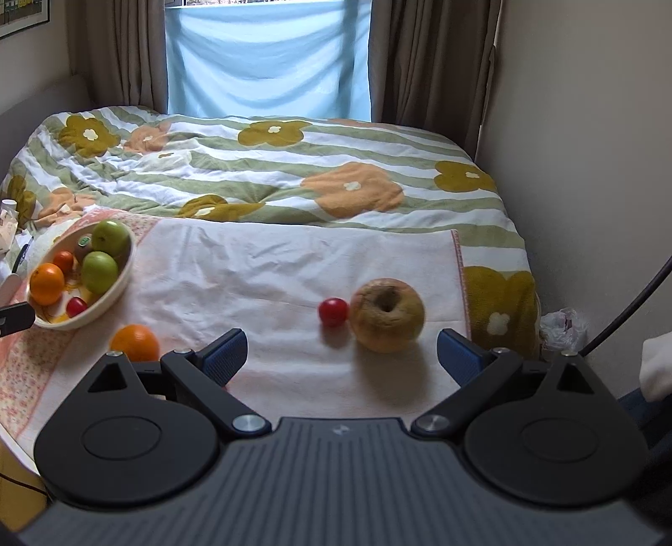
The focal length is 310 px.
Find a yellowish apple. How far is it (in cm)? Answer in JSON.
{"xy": [387, 315], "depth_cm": 27.0}
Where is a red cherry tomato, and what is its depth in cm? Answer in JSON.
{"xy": [333, 312], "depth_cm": 31.0}
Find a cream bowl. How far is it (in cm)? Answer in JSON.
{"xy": [122, 286], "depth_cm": 31.2}
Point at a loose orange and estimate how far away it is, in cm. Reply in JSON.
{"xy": [135, 342], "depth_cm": 23.6}
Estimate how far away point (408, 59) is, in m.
1.160
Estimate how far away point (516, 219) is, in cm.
99.0
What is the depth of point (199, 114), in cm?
148.1
